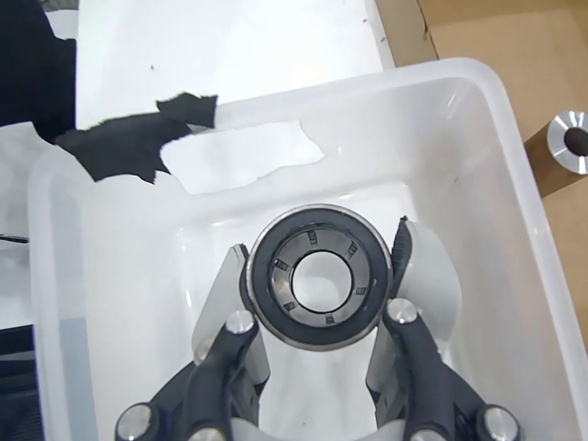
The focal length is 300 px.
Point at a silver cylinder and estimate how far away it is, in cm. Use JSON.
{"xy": [571, 147], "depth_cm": 16.5}
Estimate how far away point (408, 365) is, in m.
0.074
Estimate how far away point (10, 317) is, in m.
0.427
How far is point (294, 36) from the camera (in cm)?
23.8
